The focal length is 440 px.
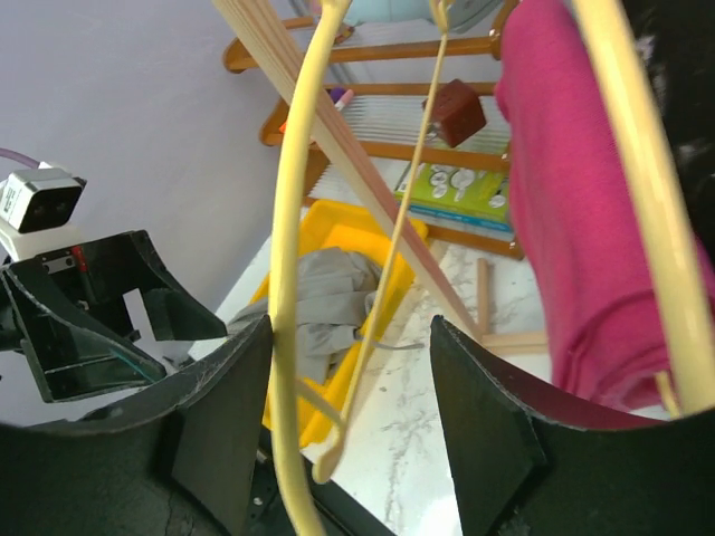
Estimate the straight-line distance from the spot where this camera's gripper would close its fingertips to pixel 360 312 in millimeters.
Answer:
484

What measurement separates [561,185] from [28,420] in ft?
2.914

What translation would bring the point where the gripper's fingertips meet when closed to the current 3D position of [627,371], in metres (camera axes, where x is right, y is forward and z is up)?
(0.108, 0.019, -0.019)

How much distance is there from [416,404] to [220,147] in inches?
23.46

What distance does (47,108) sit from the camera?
2.068ft

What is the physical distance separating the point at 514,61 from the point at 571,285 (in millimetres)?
158

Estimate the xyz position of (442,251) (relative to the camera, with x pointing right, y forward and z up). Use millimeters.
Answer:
(139, 696, 27)

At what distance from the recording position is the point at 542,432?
0.201 feet

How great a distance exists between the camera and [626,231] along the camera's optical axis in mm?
169

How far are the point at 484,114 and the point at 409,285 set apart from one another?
0.270m

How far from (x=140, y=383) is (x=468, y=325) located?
0.344 meters

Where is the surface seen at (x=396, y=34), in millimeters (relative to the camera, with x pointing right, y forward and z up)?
(50, 537, 291)

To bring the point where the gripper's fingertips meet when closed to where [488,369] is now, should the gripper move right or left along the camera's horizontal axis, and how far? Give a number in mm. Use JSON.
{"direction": "right", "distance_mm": 32}

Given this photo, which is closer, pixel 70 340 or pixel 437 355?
pixel 437 355

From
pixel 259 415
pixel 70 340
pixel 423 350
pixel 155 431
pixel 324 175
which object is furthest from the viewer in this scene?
pixel 324 175

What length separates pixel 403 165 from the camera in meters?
0.755

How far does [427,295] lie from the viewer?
0.669m

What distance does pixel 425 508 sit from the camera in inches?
20.51

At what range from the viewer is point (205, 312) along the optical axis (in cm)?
37.0

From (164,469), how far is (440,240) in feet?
2.183

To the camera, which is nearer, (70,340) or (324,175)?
(70,340)

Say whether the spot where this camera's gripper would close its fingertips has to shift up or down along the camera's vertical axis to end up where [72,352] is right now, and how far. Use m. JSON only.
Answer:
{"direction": "down", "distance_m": 0.037}

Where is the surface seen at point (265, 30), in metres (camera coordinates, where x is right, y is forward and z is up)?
(-0.044, 0.213, 0.117)

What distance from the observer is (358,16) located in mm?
449

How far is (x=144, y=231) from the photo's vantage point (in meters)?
0.383

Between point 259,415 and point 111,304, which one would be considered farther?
point 111,304

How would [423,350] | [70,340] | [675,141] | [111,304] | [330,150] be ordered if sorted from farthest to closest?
[423,350] → [111,304] → [70,340] → [330,150] → [675,141]
